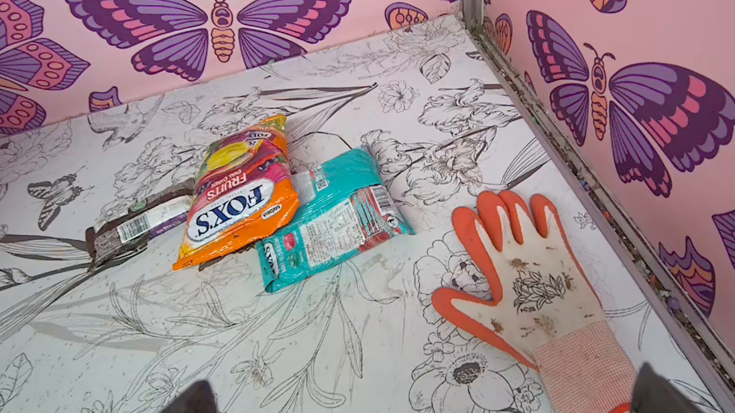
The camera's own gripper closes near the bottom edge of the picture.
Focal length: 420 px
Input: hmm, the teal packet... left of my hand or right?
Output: left
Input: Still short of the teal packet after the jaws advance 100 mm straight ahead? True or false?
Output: True
